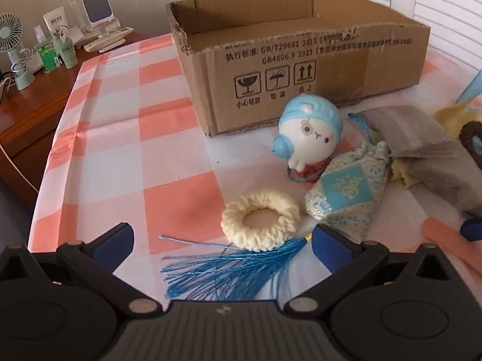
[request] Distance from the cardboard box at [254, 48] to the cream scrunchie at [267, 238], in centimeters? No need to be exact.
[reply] 12 cm
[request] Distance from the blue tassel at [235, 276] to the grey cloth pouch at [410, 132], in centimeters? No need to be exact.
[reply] 15 cm
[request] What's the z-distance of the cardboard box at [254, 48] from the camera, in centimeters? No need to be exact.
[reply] 18 cm
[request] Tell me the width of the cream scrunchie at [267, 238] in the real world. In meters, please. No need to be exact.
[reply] 0.05 m
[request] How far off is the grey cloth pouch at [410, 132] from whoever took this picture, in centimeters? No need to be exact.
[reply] 16 cm
